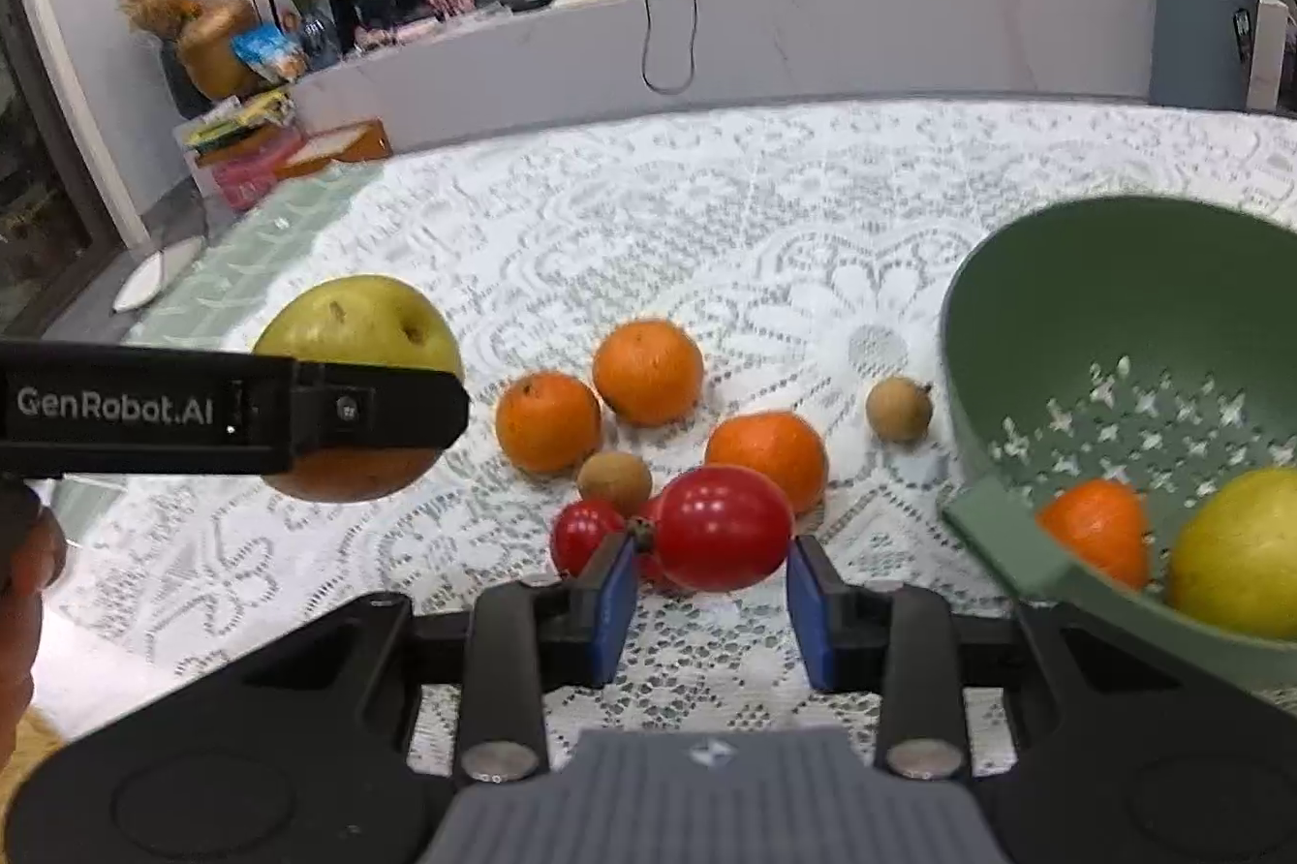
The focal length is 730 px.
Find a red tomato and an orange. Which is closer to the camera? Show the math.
Red tomato: at (723, 528), depth: about 13.7 cm
Orange: at (1094, 528), depth: about 18.8 cm
Depths: 13.7 < 18.8
Closer: red tomato
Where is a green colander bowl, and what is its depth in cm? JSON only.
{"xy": [1210, 271], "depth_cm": 24.5}
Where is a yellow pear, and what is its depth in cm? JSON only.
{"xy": [1268, 552], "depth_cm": 15.5}
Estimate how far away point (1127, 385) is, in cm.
27.6
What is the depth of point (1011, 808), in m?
0.049
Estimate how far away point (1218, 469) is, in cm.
24.0
